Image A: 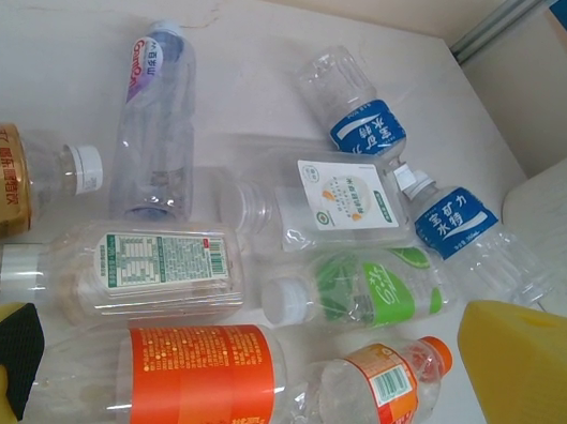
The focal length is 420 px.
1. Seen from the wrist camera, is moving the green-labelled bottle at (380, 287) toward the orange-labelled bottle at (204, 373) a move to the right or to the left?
left
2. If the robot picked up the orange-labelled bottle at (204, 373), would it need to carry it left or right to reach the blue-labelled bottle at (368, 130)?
right
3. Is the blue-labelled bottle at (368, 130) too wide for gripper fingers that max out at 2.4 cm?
Yes
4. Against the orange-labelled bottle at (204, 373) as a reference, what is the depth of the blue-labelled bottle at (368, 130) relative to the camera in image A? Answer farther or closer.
farther
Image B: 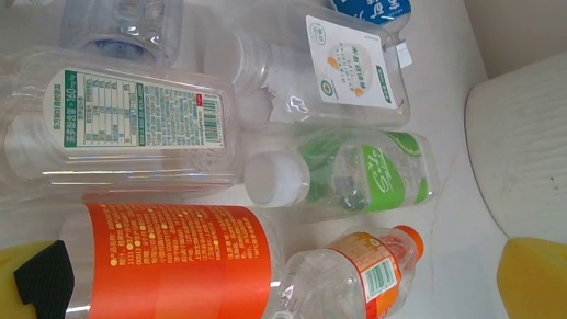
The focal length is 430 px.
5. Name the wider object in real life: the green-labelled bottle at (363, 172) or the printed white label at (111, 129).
green-labelled bottle
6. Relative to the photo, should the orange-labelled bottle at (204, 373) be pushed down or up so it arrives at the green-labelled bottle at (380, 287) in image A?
up
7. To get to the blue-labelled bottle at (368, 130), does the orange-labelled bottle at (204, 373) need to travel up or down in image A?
up
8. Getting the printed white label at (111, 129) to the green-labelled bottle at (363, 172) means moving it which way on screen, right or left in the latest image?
right
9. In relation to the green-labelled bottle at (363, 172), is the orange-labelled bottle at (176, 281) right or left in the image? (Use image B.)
left
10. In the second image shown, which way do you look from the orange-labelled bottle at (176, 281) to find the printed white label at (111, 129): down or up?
up
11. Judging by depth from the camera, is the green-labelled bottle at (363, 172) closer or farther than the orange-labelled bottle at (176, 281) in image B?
farther
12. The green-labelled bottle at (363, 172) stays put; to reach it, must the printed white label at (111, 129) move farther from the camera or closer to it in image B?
farther
